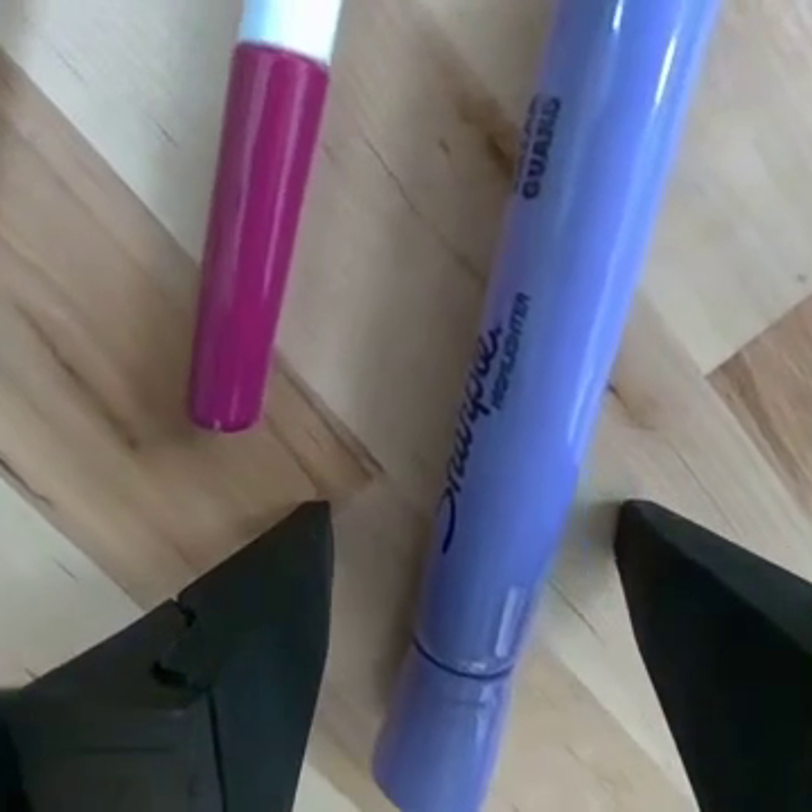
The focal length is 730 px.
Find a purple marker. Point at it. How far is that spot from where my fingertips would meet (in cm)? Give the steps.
Where the fingertips would meet: at (487, 531), depth ≈ 10.9 cm
Purple marker: at (625, 43), depth ≈ 7.4 cm
Forward = object depth - fingertip depth = 7.4 - 10.9 = -3.5 cm
Right of the fingertips ≈ 1.1 cm
Down from the fingertips ≈ -5.6 cm
Distance = √(forward² + right² + down²) = √((-3.5)² + 1.1² + (-5.6)²) = 6.7 cm
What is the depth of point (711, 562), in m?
0.082
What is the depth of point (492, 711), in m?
0.100
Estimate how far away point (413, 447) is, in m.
0.100
